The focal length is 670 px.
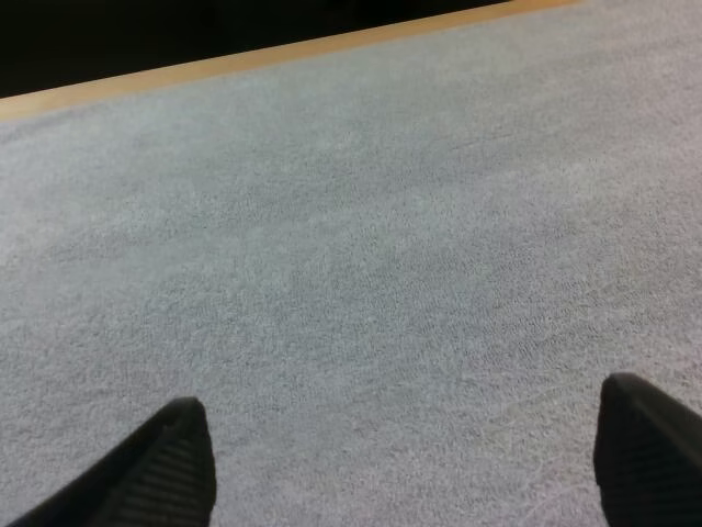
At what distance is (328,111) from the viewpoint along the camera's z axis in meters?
0.532

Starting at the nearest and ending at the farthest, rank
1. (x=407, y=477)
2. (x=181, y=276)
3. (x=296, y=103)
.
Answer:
(x=407, y=477), (x=181, y=276), (x=296, y=103)

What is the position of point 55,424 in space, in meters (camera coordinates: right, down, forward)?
(-0.159, 0.076, 0.346)

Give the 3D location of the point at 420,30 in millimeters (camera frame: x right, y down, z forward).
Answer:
(51, -224, 614)

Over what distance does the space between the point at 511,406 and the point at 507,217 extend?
14.4cm

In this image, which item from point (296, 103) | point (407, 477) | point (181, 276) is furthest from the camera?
point (296, 103)

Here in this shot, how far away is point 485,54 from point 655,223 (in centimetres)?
23.3

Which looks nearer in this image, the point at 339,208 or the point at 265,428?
the point at 265,428

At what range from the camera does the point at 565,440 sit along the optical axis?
0.322 m

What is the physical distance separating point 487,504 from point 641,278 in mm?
174

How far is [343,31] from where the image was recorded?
634 millimetres

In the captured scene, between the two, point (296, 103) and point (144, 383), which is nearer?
point (144, 383)

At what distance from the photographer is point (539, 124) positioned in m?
0.506

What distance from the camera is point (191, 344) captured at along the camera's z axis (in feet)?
1.237

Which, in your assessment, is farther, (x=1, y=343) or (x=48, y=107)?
(x=48, y=107)

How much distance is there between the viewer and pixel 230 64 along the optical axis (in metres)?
0.592

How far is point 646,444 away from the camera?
3.32 inches

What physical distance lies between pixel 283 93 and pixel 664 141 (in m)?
0.296

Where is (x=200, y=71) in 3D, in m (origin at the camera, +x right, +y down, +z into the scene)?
(-0.144, -0.177, 0.586)

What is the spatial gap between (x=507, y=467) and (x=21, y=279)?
12.34 inches

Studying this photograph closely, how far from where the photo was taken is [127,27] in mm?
721

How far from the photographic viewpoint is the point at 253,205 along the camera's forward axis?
45.7cm

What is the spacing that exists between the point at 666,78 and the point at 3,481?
21.00 inches
